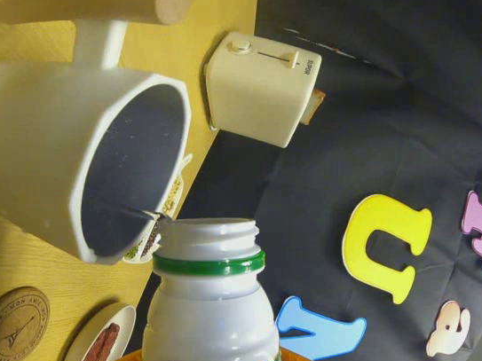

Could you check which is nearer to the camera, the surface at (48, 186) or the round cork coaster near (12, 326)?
the surface at (48, 186)
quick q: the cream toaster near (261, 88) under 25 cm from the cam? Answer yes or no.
no
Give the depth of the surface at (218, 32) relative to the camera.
42.4 cm
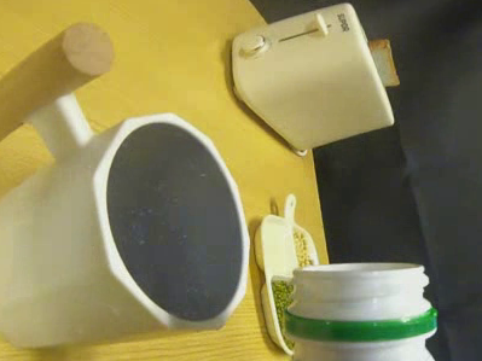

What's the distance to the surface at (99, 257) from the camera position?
10.0 cm
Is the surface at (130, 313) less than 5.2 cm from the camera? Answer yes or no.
no
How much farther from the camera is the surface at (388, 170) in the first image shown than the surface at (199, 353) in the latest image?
62.2 cm
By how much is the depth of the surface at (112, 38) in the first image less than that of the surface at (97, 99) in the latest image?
20.7 cm
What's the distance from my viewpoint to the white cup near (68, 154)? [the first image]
6.8 cm
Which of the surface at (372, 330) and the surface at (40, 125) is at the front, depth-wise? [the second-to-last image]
the surface at (40, 125)
